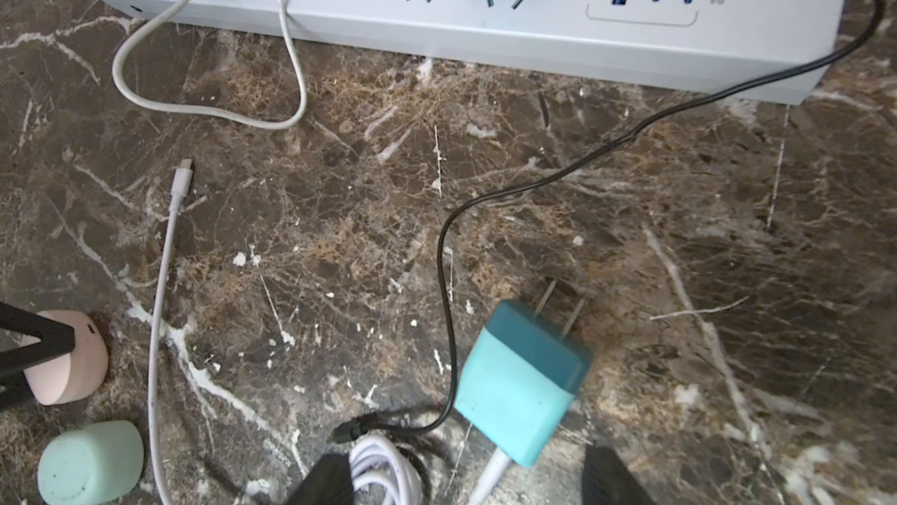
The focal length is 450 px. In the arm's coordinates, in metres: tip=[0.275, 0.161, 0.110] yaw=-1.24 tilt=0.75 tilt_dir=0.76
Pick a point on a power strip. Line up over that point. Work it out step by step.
Power strip: pixel (522, 27)
Spot straight below the gripper: (542, 412)
Gap right in the image: about -0.003 m
Gap up in the image: about 0.139 m
Image right, in the arm's axes = (cos(yaw), sin(yaw)) = (cos(-1.24), sin(-1.24)) = (0.325, -0.946)
Image up, in the arm's axes = (-sin(yaw), cos(yaw)) = (0.946, 0.325)
Move = gap right * image right + gap up * image up = -0.003 * (0.325, -0.946) + 0.139 * (0.946, 0.325) = (0.131, 0.048) m
New position = tip + move = (0.275, 0.161) + (0.131, 0.048) = (0.406, 0.209) m
Length of the move = sqrt(0.131^2 + 0.048^2) = 0.140 m
Lined up already (within 0.02 m)? 0.140 >= 0.02, so no
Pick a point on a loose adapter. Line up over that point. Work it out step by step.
Loose adapter: pixel (528, 377)
Spot straight below the gripper: (542, 412)
Gap right in the image: about -0.005 m
Gap up in the image: about 0.010 m
Image right, in the arm's axes = (cos(yaw), sin(yaw)) = (cos(-1.24), sin(-1.24)) = (0.325, -0.946)
Image up, in the arm's axes = (-sin(yaw), cos(yaw)) = (0.946, 0.325)
Move = gap right * image right + gap up * image up = -0.005 * (0.325, -0.946) + 0.010 * (0.946, 0.325) = (0.008, 0.008) m
New position = tip + move = (0.275, 0.161) + (0.008, 0.008) = (0.283, 0.169) m
Length of the move = sqrt(0.008^2 + 0.008^2) = 0.011 m
Lined up already (within 0.02 m)? 0.011 < 0.02, so yes
